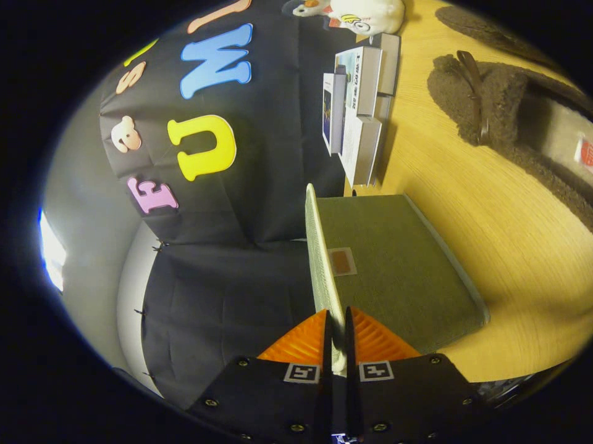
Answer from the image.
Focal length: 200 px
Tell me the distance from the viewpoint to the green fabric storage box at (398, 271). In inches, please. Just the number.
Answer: 7.2
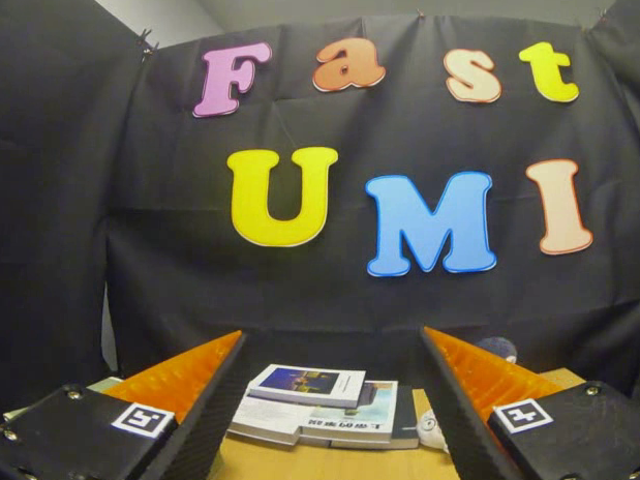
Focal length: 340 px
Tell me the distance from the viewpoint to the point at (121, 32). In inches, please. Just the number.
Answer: 36.2
